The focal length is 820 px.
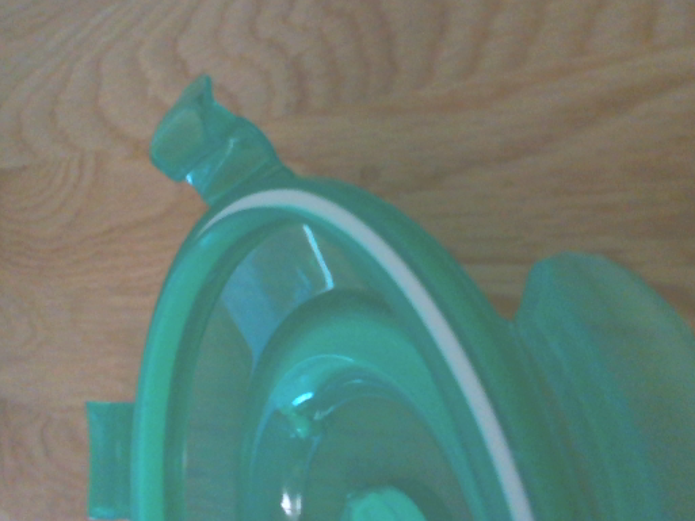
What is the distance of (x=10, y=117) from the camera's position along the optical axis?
33.6 centimetres

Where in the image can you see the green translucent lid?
[352, 439]

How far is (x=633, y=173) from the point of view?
0.135m

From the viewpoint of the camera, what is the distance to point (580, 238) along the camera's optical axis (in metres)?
0.143

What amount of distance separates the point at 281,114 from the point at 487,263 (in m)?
0.073

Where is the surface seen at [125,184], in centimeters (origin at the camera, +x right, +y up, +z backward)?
(-7.2, 2.5, -26.5)

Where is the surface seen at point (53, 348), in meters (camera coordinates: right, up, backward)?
(-0.110, -0.033, -0.309)

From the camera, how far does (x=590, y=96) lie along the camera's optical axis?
0.141 meters

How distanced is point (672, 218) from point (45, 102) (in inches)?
9.80

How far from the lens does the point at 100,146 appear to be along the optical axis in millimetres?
277

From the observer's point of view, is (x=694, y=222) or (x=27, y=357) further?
(x=27, y=357)

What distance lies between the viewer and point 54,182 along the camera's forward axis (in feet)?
1.000

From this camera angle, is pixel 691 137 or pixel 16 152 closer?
pixel 691 137

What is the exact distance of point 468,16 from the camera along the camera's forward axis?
0.159m

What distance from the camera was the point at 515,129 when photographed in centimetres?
15.2

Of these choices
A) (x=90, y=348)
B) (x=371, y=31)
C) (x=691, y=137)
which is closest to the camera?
(x=691, y=137)

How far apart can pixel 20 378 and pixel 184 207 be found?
0.140m

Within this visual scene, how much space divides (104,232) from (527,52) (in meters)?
0.173
